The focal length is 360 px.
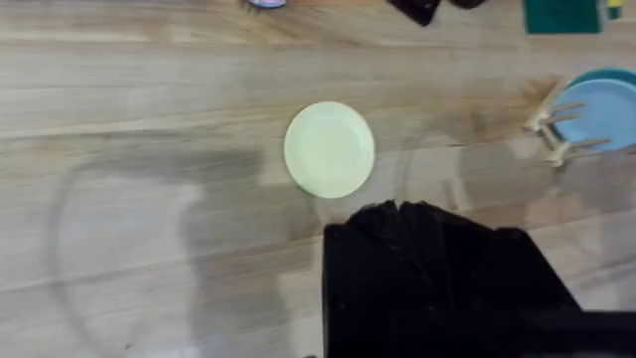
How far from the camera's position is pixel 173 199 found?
1.249 feet

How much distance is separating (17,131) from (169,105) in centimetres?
13.7

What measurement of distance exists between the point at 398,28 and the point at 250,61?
0.206 meters

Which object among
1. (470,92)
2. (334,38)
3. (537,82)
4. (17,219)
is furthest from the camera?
(537,82)

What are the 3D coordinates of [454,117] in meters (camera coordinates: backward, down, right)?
(-0.501, -0.090, 0.193)

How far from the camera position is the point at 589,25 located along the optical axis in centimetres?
59.0

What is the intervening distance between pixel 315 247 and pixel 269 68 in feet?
0.710

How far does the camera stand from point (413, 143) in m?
0.479

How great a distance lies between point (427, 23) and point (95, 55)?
0.403m

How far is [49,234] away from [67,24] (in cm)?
20.6

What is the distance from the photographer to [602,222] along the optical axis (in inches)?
23.26

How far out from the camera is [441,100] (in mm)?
496

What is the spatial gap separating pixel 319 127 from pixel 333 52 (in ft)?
0.323

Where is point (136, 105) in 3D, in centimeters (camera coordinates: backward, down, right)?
(-37.5, -7.9, -18.5)

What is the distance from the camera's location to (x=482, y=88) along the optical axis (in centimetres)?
51.9

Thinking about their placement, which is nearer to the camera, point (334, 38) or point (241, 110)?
point (241, 110)

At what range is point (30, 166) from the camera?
34.2 centimetres

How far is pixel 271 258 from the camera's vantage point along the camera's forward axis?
41.1cm

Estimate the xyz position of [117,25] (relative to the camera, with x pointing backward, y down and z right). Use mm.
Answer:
(-373, -162, -203)

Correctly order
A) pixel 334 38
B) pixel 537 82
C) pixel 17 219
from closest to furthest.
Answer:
pixel 17 219, pixel 334 38, pixel 537 82

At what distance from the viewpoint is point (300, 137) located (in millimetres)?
425

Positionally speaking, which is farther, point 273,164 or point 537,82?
point 537,82

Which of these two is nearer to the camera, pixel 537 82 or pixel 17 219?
pixel 17 219
